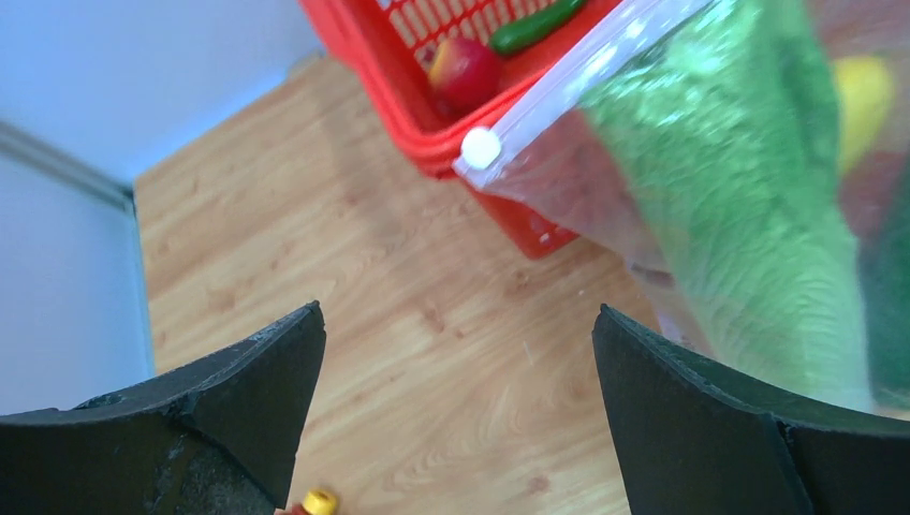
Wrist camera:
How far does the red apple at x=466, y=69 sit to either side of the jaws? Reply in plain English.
Something like 3 mm right.
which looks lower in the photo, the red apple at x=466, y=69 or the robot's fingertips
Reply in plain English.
In the photo, the robot's fingertips appear lower than the red apple at x=466, y=69.
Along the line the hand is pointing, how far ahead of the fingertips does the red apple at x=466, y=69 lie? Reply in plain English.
354 mm more.
